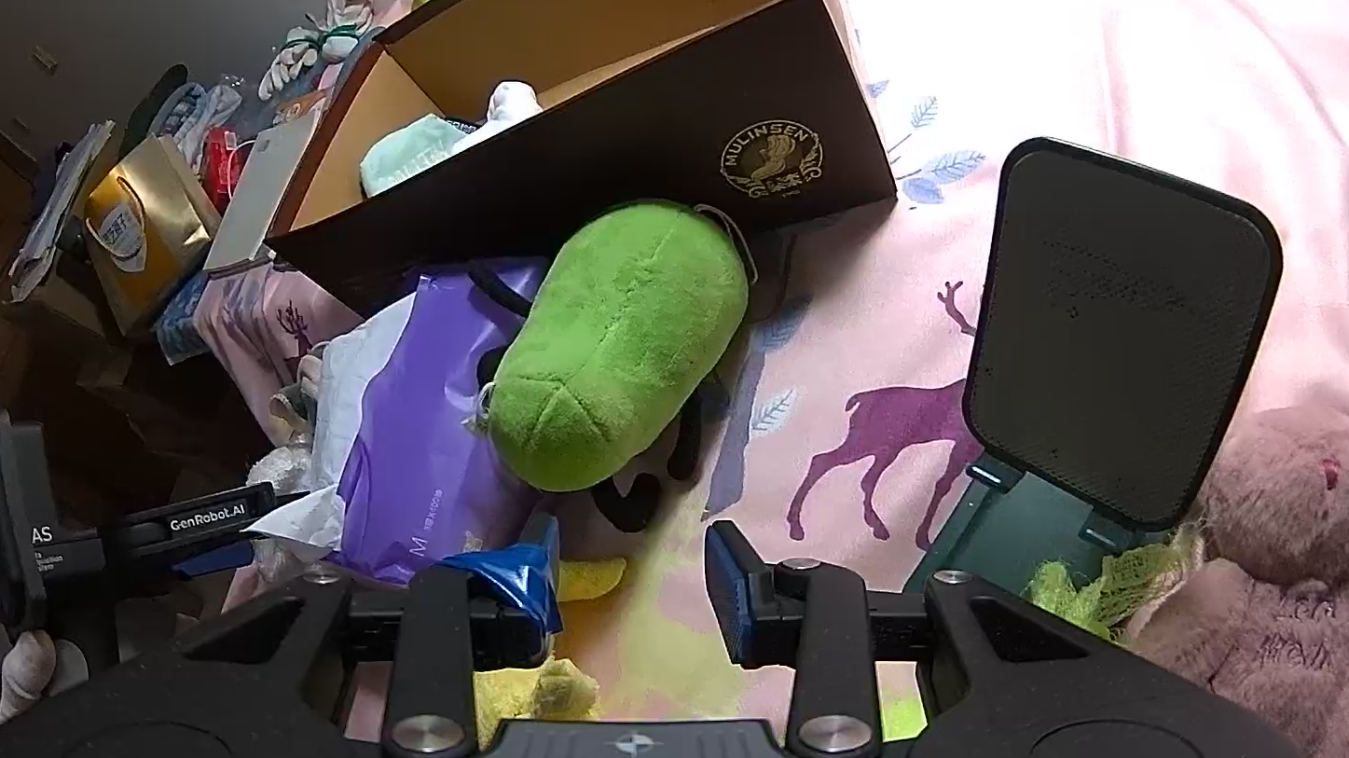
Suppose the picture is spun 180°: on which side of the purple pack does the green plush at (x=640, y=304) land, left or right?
Left
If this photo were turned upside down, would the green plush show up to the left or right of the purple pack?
Left
